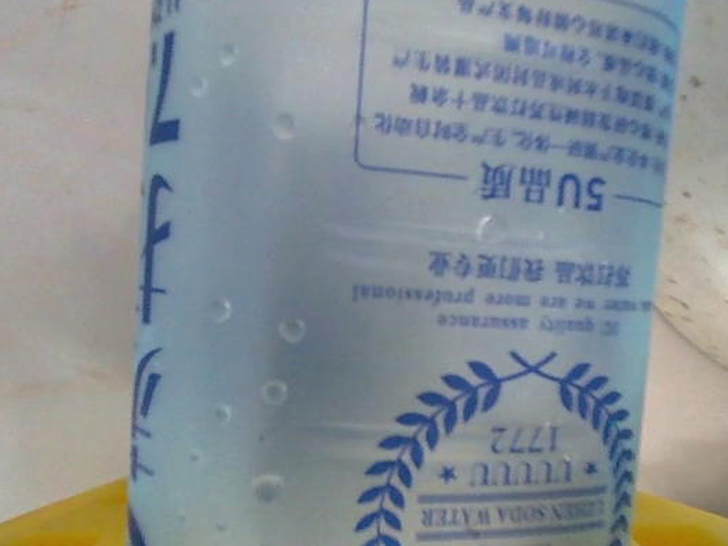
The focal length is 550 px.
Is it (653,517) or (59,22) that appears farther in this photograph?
(59,22)

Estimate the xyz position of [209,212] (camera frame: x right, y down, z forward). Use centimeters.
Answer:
(-1.4, -0.6, 5.0)

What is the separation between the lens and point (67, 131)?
3.78 inches

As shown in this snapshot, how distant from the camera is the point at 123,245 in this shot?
99mm

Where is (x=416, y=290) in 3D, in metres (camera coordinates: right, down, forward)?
(0.005, 0.002, 0.052)

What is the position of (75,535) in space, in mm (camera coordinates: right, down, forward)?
(-38, 34, 69)

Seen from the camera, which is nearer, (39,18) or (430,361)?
(430,361)

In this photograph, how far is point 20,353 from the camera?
0.09 m

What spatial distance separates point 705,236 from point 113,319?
114mm

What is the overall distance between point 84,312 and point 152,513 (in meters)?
0.06

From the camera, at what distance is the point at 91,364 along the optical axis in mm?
98

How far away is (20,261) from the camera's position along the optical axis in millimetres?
94

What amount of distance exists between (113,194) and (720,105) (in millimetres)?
106

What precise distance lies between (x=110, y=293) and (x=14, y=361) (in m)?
0.02

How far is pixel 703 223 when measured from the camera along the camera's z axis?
10.7cm

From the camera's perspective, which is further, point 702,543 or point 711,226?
point 711,226

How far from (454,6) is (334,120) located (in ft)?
0.05

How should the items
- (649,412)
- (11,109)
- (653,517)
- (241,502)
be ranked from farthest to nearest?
1. (649,412)
2. (11,109)
3. (653,517)
4. (241,502)

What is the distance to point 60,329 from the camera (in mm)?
96

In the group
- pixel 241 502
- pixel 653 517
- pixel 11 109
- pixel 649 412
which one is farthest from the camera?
pixel 649 412

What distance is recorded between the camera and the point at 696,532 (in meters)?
0.07

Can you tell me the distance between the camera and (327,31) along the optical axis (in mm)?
50
